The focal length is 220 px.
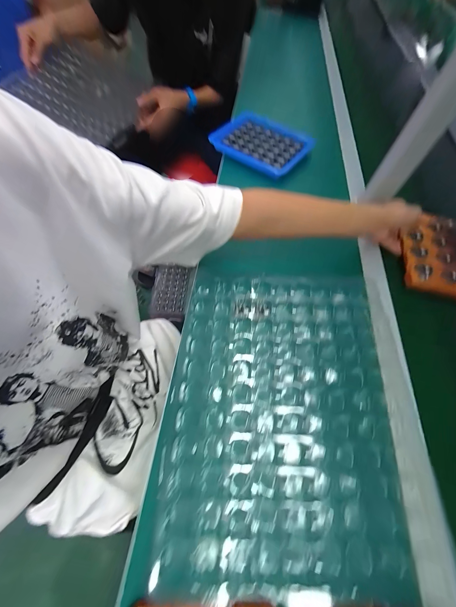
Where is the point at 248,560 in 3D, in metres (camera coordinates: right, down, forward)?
(0.021, 0.260, 0.227)

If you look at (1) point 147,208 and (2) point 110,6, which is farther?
(2) point 110,6

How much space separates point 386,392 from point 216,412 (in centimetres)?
22.8

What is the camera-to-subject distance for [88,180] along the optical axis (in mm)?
187

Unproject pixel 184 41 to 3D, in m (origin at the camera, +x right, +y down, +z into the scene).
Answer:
(-0.125, -0.755, 0.646)

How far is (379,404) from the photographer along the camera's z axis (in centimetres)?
29.5

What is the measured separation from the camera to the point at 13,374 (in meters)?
0.208

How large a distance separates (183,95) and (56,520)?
972mm

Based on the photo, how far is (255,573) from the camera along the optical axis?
0.221 m

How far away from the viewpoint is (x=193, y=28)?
59.6 cm

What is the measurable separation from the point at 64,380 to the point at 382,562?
1.291ft

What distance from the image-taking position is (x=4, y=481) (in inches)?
9.35

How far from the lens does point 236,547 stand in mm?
233

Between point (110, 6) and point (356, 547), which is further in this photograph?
point (110, 6)

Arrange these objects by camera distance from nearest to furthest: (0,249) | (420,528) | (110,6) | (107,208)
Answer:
(0,249), (107,208), (420,528), (110,6)

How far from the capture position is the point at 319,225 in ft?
1.133

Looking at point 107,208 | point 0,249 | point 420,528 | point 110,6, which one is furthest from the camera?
point 110,6

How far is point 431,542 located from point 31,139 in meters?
0.491

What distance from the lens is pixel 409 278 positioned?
396 mm

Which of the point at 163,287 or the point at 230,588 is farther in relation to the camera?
the point at 163,287

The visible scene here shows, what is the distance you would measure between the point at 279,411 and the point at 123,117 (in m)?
0.869

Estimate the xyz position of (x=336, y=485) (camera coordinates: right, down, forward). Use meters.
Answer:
(0.126, 0.213, 0.262)

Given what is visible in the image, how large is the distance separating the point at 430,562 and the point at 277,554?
147 millimetres
